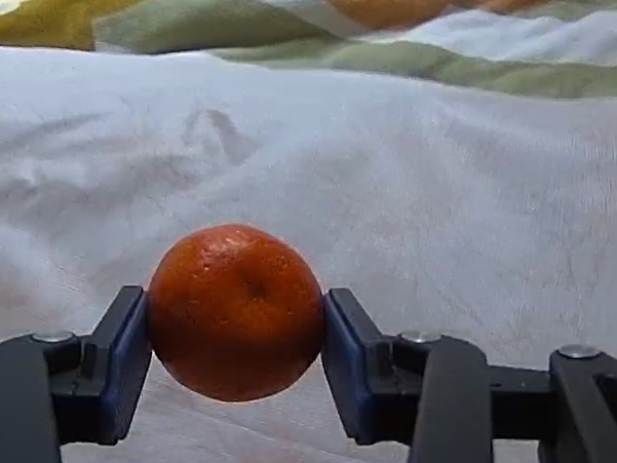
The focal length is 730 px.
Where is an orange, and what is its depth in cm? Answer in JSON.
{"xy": [234, 314], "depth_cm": 12.3}
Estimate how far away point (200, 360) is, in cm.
12.4
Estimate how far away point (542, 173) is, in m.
0.229
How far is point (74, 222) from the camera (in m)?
0.245
